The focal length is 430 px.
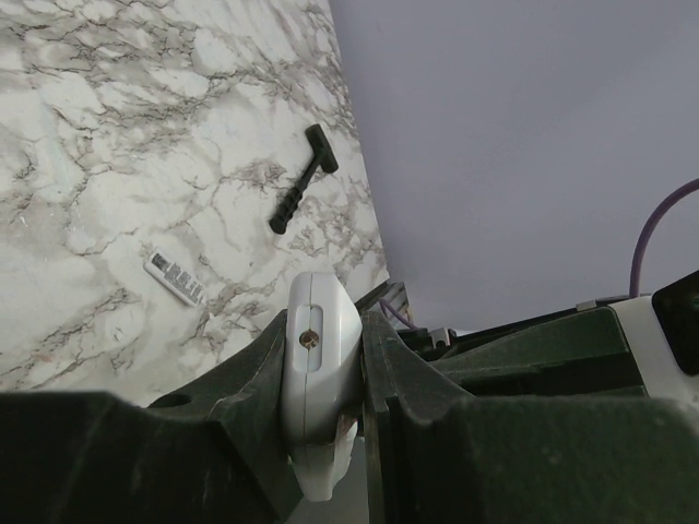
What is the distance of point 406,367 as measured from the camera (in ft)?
0.309

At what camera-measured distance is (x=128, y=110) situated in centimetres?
33.6

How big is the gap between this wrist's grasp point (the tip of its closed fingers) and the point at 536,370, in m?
0.096

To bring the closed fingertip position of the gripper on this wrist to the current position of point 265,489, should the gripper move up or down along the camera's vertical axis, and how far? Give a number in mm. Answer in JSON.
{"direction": "down", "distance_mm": 25}

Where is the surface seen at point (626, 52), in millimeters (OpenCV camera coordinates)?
(421, -329, 649)

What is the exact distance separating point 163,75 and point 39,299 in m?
0.225

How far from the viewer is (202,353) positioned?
36.9 centimetres

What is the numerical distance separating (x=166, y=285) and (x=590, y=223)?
67.0 centimetres

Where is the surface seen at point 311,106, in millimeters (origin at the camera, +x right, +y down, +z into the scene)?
(-61, -242, 641)

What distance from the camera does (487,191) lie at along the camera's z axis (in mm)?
768

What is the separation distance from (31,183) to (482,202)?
0.676 meters

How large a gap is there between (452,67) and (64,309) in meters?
0.709

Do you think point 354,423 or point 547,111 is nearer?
point 354,423

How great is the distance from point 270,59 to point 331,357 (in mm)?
541

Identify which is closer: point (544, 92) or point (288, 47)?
point (288, 47)

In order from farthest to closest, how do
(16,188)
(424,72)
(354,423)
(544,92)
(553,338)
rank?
(424,72) > (544,92) > (16,188) > (553,338) > (354,423)

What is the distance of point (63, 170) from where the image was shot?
282 millimetres

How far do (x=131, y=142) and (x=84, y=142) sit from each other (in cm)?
4.0

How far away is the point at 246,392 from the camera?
0.079 m

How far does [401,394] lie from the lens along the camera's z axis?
78mm

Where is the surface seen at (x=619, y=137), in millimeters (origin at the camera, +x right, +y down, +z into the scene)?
(425, -207, 674)

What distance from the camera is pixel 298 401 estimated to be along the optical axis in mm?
103

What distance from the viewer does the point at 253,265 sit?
0.454 meters

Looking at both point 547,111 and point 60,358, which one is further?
point 547,111

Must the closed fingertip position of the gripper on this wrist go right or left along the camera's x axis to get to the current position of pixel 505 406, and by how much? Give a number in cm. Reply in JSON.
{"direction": "right", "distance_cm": 1.8}

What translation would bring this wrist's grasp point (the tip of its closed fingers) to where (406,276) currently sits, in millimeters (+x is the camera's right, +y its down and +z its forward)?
(115, 0, 710)

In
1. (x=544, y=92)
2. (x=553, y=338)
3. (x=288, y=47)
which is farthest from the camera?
(x=544, y=92)
